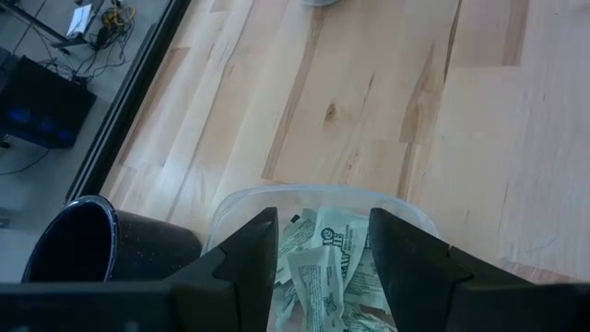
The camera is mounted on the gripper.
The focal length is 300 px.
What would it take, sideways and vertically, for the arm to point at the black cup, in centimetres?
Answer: 17.3 cm to the left; 7.7 cm down.
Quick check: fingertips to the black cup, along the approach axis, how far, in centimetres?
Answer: 10.5 cm.
